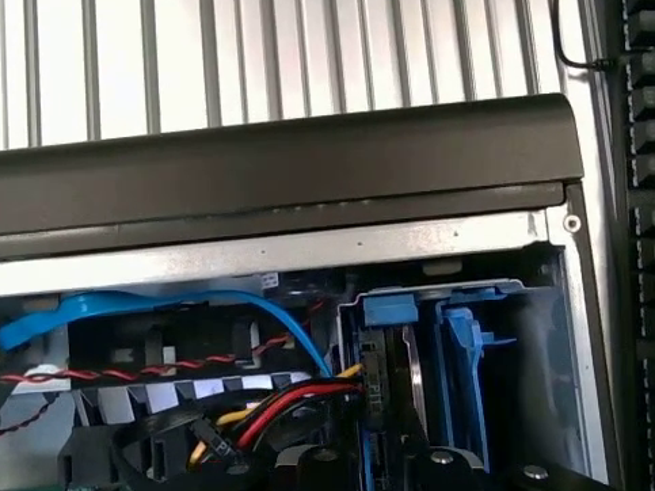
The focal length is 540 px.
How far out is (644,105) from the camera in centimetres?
29.7

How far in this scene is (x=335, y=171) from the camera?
0.157 metres

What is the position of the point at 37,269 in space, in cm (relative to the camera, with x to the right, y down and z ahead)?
(-8.7, 0.7, 16.0)

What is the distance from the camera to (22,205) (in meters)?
0.162

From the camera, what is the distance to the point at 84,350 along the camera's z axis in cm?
22.6

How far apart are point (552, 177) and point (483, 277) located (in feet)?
0.120

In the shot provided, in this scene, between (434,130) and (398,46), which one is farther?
(398,46)

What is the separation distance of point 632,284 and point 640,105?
0.331 feet

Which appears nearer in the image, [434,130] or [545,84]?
[434,130]

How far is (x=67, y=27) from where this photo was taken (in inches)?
14.33

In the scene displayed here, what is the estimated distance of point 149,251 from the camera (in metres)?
0.159

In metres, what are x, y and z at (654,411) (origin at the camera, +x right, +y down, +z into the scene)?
(0.179, 0.091, 0.283)

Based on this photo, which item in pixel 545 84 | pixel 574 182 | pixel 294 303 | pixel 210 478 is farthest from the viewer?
pixel 545 84

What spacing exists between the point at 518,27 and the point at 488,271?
0.248 metres

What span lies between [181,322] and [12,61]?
0.257 m

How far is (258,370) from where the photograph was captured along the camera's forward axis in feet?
0.715

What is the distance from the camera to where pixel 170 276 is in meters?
0.158

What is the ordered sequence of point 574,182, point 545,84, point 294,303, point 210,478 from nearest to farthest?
point 210,478 < point 574,182 < point 294,303 < point 545,84

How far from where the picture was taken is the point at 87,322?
0.744 ft

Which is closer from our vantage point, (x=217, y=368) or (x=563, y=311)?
(x=563, y=311)

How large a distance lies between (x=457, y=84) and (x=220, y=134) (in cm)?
22.8

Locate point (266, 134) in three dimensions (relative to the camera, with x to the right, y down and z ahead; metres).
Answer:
(-0.018, -0.033, 0.162)

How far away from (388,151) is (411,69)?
0.702ft
